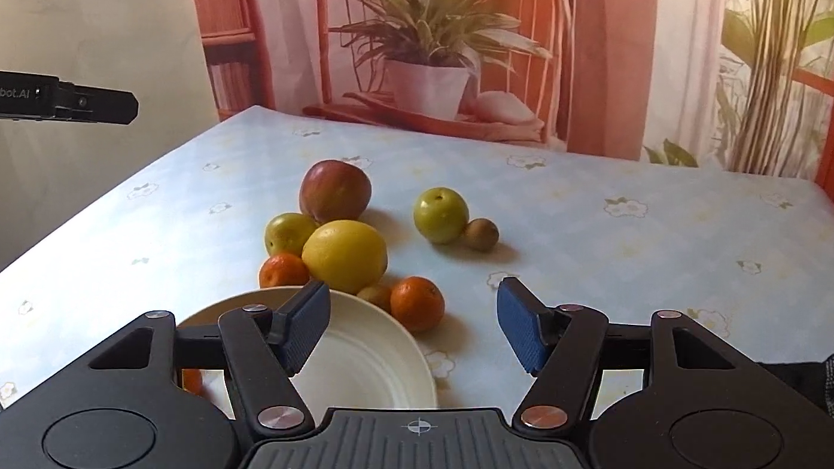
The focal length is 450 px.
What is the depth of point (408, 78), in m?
0.68
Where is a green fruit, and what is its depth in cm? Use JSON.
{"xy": [442, 213], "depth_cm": 36.4}
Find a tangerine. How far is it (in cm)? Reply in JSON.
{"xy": [416, 297], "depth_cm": 28.7}
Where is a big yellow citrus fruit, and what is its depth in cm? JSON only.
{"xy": [346, 253], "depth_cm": 31.4}
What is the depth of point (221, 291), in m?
0.34
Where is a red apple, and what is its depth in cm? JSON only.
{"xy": [336, 188], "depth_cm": 38.8}
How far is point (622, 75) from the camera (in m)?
0.54
